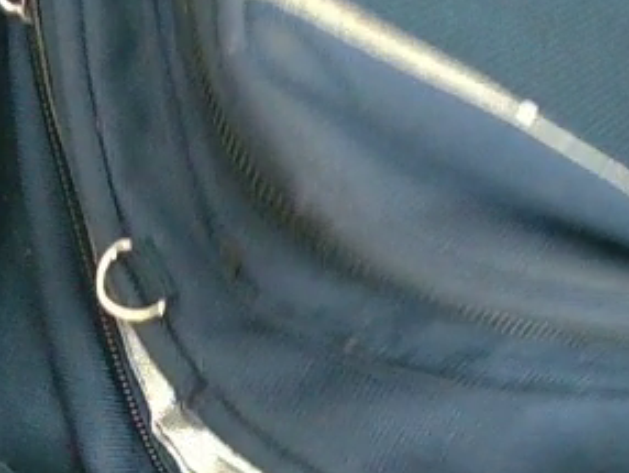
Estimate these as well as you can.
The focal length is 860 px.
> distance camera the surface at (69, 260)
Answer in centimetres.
16.3 cm
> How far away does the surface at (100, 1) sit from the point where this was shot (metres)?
0.152 m
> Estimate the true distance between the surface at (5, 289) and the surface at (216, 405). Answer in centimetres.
5.3 cm
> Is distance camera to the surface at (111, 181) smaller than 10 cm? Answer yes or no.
No
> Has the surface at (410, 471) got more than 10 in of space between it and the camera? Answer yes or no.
No
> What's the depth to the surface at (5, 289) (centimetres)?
17.0 cm
